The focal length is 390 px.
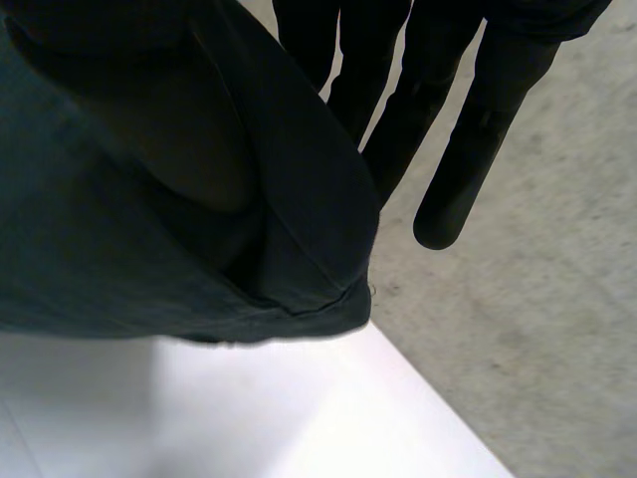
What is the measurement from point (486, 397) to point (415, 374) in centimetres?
11.6

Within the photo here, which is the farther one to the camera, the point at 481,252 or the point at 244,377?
the point at 481,252

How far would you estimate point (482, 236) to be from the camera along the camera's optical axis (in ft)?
2.051

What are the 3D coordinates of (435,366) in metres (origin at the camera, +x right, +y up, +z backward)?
(0.207, -0.226, -0.673)

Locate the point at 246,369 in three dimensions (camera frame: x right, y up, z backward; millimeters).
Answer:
(-74, -145, -425)

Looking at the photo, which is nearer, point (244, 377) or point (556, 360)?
point (244, 377)

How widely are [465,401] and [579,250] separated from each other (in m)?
0.302

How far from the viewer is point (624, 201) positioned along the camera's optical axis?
537 mm

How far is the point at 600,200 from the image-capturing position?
0.550 meters

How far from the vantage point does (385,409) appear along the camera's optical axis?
20.94 inches

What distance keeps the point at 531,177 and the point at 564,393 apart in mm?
329

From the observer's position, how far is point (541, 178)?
1.905ft

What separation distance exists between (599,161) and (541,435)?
421 millimetres

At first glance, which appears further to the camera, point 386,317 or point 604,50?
point 386,317

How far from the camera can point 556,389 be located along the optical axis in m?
0.590

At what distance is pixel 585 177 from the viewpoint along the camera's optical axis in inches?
21.87

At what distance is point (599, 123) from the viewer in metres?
0.544

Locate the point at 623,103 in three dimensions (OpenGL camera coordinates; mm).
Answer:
(421, 181, -530)

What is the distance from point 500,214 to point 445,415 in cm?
33.5

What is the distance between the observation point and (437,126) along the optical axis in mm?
645

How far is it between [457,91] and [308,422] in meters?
0.533
